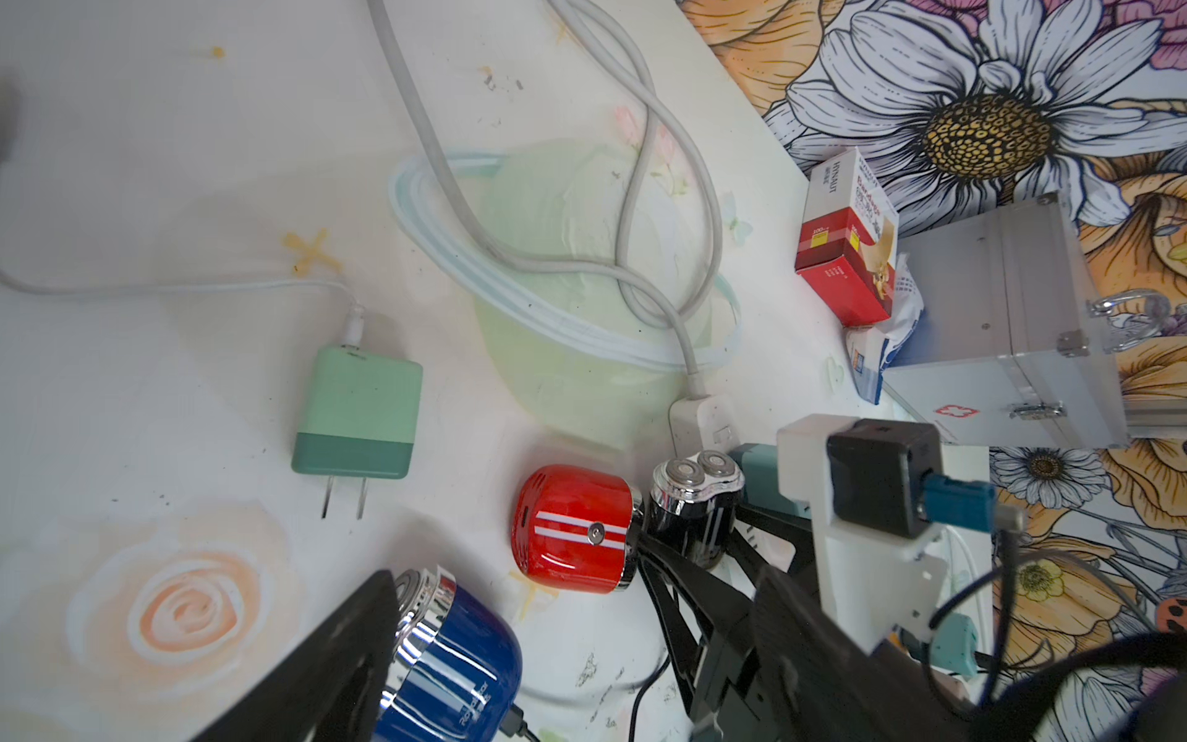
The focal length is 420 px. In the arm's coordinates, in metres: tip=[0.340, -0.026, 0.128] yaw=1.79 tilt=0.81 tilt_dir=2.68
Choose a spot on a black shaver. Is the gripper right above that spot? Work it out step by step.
Black shaver: pixel (696, 508)
Where the gripper would land: (437, 502)
Offset right in the image ~ 0.123 m
Offset up in the image ~ -0.008 m
Image right, in the arm's axes = (cos(yaw), sin(yaw)) = (cos(1.79), sin(1.79)) = (-0.217, 0.976)
Image up, in the arm's axes = (-sin(yaw), cos(yaw)) = (-0.976, -0.217)
Move = offset right * image right + offset up * image up = 0.123 * (-0.217, 0.976) + (-0.008) * (-0.976, -0.217) = (-0.019, 0.122) m
Target = tip + move = (0.340, -0.026) + (-0.019, 0.122) = (0.321, 0.096) m
Distance to move = sqrt((-0.019)**2 + 0.122**2) = 0.123 m
Lined up (within 0.02 m)? 0.123 >= 0.02, so no
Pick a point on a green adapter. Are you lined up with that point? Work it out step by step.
Green adapter: pixel (357, 411)
Where the gripper would land: (437, 502)
Offset right in the image ~ -0.039 m
Offset up in the image ~ 0.040 m
Image right, in the arm's axes = (cos(yaw), sin(yaw)) = (cos(1.79), sin(1.79)) = (-0.217, 0.976)
Image up, in the arm's axes = (-sin(yaw), cos(yaw)) = (-0.976, -0.217)
Move = offset right * image right + offset up * image up = -0.039 * (-0.217, 0.976) + 0.040 * (-0.976, -0.217) = (-0.031, -0.047) m
Target = tip + move = (0.340, -0.026) + (-0.031, -0.047) = (0.309, -0.073) m
Distance to move = sqrt((-0.031)**2 + (-0.047)**2) = 0.056 m
Lined up (within 0.02 m)? 0.056 >= 0.02, so no
